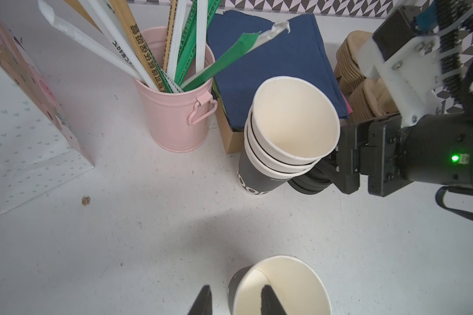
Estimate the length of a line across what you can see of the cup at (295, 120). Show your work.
True size ≈ 8.5 cm
Opposite edges: (295, 78), (295, 165)
Apparent size = 165 − 78 = 87 px
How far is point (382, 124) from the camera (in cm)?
16.9
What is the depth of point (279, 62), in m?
0.325
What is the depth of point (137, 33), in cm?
16.4
